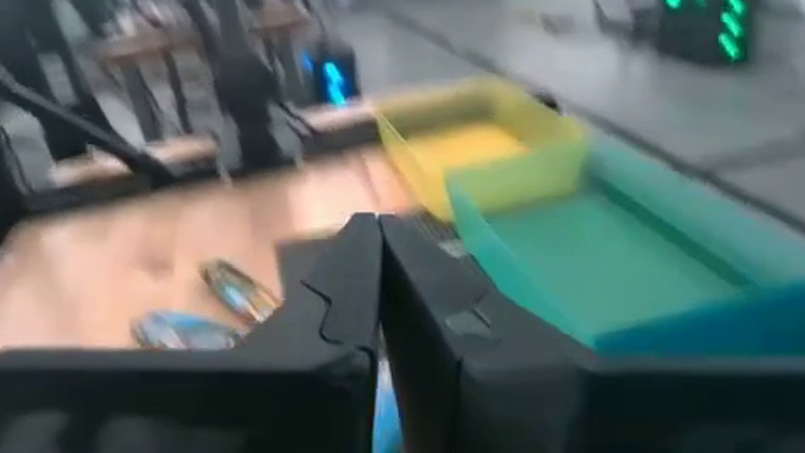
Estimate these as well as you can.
Which way should you move, and how far in each direction, so you point directly at the blue bin located at x=799, y=319?
11.6 inches to the right and 6.7 inches down

How far is the blue bin located at x=799, y=319 from me, looking through this camera?
13.8 inches

